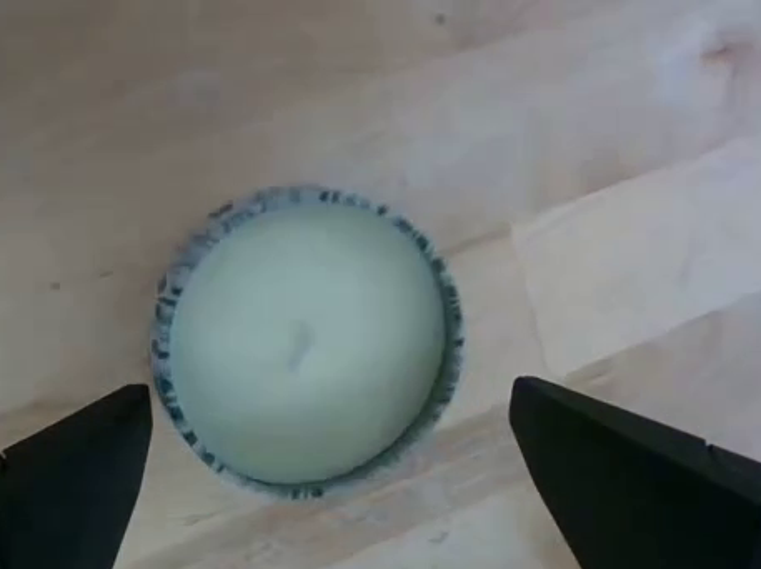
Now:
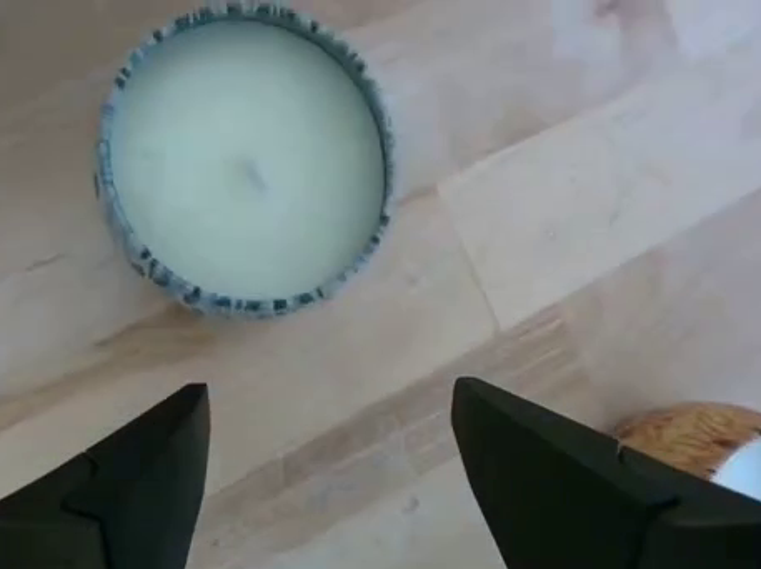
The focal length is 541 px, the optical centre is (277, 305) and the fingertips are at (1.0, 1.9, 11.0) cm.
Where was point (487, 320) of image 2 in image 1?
[538, 368]
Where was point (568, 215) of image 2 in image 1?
[637, 270]
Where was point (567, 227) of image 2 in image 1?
[632, 283]
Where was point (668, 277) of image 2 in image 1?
[726, 341]
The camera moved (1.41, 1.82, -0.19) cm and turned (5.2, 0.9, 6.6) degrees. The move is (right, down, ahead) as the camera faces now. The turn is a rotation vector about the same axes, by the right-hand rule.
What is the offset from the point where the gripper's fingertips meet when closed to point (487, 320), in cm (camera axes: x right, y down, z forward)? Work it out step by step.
Match in image 1: (538, 368)
Lens distortion: small
With the camera's turn undone = (538, 368) rotated by (-5.2, -0.9, -6.6) degrees = (539, 387)
Disparity in y = 387 - 320 = 67 px
Pixels from centre = 387 - 305 = 82 px
Depth = (focal length · move down - pixels from centre · move ahead) / disparity = (541 · 1.82 - 82 · (-0.19)) / 67 = (984.62 - (-15.58)) / 67 = 1000.2 / 67 = 14.9 cm
Right of the camera = (x - centre x) · depth / focal length = (487 - 277) · 14.9 / 541 = 5.8 cm
Down from the camera = (y - centre y) · depth / focal length = (320 - 305) · 14.9 / 541 = 0.4 cm
From the fingertips = (right, down, depth) - fingertips = (5.8, 0.4, 14.9) - (1.0, 1.9, 11.0) = (4.8, -1.5, 3.9) cm
Between the fingers? no
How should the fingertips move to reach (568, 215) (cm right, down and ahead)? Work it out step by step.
Match in image 1: (637, 270)
Lens distortion: small
With the camera's turn undone = (637, 270) rotated by (-5.2, -0.9, -6.6) degrees = (620, 279)
Disparity in y = 279 - 215 = 64 px
Pixels from centre = 279 - 305 = -26 px
Depth = (focal length · move down - pixels from centre · move ahead) / disparity = (541 · 1.82 - (-26) · (-0.19)) / 64 = (984.62 - 4.94) / 64 = 979.68 / 64 = 15.3 cm
Right of the camera = (x - centre x) · depth / focal length = (568 - 277) · 15.3 / 541 = 8.2 cm
Down from the camera = (y - centre y) · depth / focal length = (215 - 305) · 15.3 / 541 = -2.5 cm
From the fingertips = (right, down, depth) - fingertips = (8.2, -2.5, 15.3) - (1.0, 1.9, 11.0) = (7.2, -4.4, 4.3) cm
Between the fingers? no
